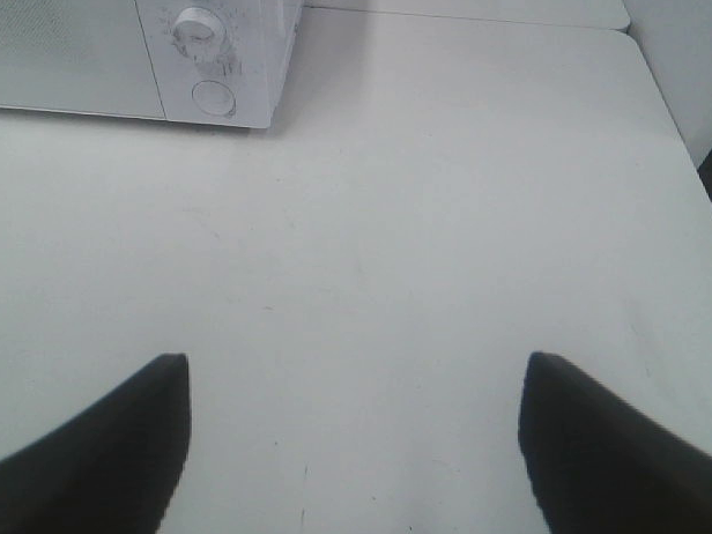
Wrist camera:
deeper of pixel (526, 333) and pixel (314, 120) ... pixel (314, 120)
point-to-point distance pixel (19, 237)–pixel (295, 357) (millimeters) ... 238
pixel (162, 123) camera depth (millimeters) ... 535
distance camera to pixel (555, 84) (millimeters) ... 601
straight-line distance pixel (555, 84) to pixel (314, 120) (millimeters) ... 259
distance camera to pixel (173, 95) (millimeters) ... 489
pixel (295, 357) distance from lens (millimeters) ... 394
